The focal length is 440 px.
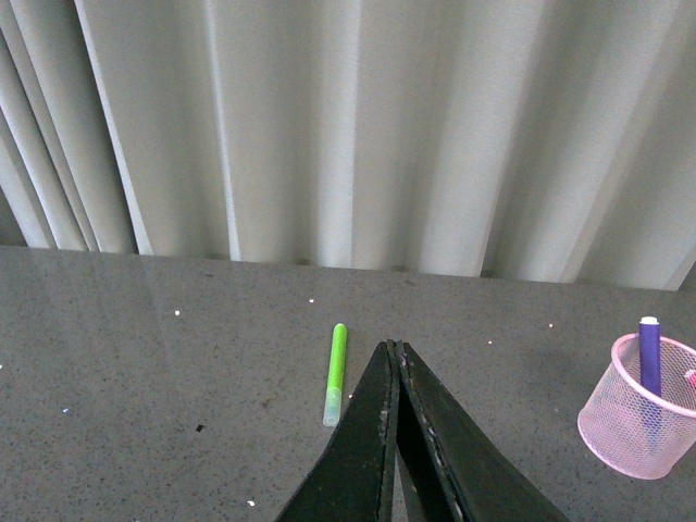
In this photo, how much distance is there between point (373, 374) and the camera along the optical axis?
84 millimetres

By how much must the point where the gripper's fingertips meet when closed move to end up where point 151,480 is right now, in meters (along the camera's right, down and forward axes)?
(-0.170, 0.154, 0.252)

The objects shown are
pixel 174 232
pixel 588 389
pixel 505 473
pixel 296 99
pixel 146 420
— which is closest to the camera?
pixel 505 473

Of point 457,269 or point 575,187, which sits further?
point 457,269

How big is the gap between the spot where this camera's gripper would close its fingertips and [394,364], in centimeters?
1.4

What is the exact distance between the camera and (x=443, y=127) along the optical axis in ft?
1.769

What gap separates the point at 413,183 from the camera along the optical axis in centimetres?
58.6

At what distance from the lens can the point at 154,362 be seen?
0.464 meters

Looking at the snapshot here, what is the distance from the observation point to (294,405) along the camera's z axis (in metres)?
0.426

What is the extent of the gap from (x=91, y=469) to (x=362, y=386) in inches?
15.10

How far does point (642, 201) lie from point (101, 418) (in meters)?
0.710

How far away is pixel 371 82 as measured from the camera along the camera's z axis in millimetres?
489

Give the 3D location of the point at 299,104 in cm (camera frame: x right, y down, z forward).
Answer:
(-6.0, -20.2, 53.9)

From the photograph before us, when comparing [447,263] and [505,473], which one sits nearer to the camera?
[505,473]

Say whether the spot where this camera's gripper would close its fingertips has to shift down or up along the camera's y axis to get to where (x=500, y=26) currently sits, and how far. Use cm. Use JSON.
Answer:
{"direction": "up", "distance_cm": 27.7}

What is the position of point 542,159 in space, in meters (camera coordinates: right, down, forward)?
(0.260, -0.145, 0.578)

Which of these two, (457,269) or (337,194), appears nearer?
(337,194)

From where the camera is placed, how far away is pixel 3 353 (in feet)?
1.528

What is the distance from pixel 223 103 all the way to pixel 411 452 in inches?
20.04

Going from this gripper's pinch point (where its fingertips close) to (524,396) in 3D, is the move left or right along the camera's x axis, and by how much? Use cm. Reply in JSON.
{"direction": "right", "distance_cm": 17.6}

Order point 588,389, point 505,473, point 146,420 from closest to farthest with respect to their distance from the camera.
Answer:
point 505,473 → point 146,420 → point 588,389

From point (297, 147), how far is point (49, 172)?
0.326 m

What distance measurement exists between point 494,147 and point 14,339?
0.599 m

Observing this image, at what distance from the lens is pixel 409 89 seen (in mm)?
510

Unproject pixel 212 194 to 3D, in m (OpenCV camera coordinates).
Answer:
(-0.193, -0.104, 0.617)

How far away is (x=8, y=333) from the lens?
0.492m

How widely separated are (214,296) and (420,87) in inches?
14.42
